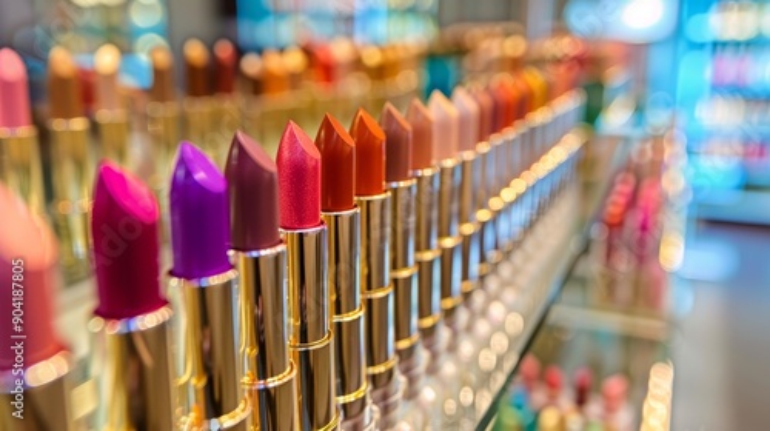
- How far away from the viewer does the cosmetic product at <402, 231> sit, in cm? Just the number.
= 30.0
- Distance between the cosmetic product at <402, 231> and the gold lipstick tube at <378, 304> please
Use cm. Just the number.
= 2.4
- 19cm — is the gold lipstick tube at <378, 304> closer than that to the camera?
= No
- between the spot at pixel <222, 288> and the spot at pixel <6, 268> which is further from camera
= spot at pixel <222, 288>
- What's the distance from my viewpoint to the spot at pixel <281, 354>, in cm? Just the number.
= 25.2
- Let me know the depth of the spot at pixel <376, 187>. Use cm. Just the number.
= 27.9
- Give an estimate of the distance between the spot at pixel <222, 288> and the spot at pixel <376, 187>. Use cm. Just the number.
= 6.1
